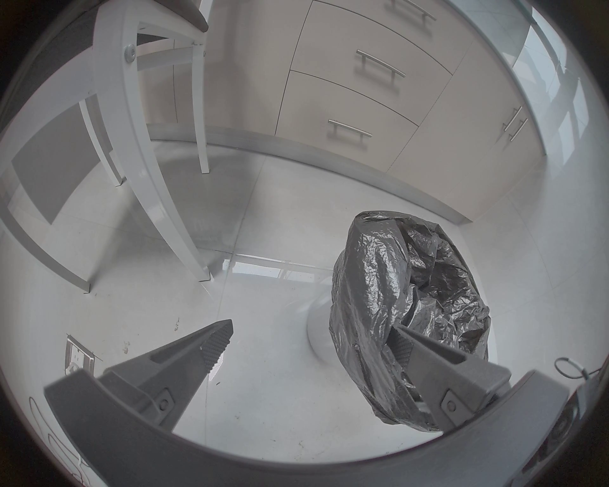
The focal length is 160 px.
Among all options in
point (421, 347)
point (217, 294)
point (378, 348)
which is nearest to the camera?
point (421, 347)

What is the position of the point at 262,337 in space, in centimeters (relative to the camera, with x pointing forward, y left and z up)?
(29.5, 8.4, -18.8)

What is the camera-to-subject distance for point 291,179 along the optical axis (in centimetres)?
57.5

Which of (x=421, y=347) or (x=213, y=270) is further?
(x=213, y=270)

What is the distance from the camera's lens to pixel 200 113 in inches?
12.24

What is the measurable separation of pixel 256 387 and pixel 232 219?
395 mm

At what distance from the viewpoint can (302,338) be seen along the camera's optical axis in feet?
1.035

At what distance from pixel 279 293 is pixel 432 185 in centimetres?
78.7

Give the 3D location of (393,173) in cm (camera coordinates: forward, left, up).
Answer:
(59.3, -37.1, 29.2)

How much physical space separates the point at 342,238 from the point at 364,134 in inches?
14.30

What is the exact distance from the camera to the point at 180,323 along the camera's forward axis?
258 mm

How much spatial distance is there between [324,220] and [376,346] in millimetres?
454

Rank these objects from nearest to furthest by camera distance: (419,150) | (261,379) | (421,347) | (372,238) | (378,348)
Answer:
(421,347) → (378,348) → (372,238) → (261,379) → (419,150)

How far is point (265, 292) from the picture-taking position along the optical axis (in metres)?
0.347

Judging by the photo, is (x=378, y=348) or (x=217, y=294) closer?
(x=378, y=348)

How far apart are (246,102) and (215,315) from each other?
0.602m

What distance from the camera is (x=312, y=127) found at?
474mm

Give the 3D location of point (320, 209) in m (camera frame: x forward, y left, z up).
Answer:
(0.534, -0.055, 0.115)

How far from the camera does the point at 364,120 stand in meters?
0.435

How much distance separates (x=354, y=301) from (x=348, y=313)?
0.012 m

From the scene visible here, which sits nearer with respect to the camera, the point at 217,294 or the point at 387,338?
the point at 387,338

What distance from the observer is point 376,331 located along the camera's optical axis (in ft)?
0.257

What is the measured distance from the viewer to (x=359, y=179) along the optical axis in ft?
2.317
